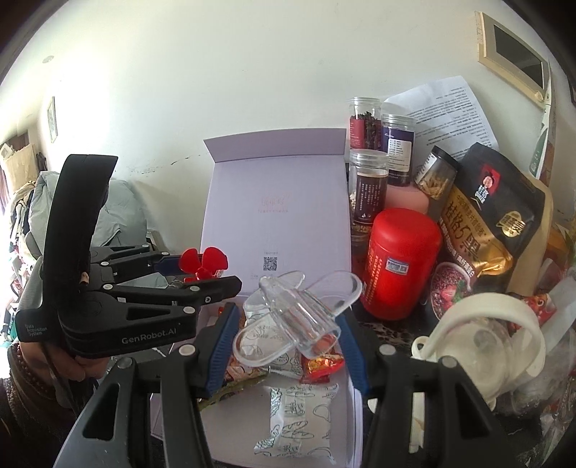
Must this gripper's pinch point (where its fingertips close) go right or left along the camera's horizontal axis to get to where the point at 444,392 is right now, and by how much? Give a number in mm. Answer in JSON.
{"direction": "right", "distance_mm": 51}

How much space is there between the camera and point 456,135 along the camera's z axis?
27.0cm

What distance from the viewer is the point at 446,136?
0.925 feet

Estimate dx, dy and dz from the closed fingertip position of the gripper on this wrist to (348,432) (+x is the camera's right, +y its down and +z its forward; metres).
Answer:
(0.066, 0.162, 0.042)

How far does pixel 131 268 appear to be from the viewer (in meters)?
0.153

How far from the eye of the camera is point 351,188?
12.04 inches

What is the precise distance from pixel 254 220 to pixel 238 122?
29.6cm

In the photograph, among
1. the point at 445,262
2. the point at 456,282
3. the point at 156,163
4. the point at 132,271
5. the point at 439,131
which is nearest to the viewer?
the point at 132,271

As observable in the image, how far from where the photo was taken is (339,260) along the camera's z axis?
297mm

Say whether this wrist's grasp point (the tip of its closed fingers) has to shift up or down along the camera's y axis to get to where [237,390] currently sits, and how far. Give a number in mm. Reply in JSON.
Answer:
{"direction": "down", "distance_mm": 123}

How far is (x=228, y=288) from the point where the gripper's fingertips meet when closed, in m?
0.061

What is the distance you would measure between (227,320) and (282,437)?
149 mm

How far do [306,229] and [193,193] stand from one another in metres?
0.469

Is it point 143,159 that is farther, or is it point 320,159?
point 143,159

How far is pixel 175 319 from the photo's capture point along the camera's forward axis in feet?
0.343

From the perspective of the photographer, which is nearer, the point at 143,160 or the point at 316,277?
the point at 316,277

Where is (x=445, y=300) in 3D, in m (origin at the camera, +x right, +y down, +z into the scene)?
(0.217, 0.069, 0.239)

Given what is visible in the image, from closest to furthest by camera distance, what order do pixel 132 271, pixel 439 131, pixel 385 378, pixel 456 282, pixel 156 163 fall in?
pixel 385 378, pixel 132 271, pixel 456 282, pixel 439 131, pixel 156 163

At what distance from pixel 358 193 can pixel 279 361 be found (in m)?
0.245

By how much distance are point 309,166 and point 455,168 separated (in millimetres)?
246

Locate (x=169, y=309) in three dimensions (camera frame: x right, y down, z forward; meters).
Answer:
(-0.066, 0.034, 0.109)

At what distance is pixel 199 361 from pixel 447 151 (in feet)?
1.476

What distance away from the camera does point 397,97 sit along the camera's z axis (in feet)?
0.974

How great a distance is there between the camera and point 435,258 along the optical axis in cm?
24.3

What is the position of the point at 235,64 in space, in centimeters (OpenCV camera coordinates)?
(-11.4, -42.1, 36.4)

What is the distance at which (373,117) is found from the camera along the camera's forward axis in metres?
0.313

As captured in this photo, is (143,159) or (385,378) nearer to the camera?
(385,378)
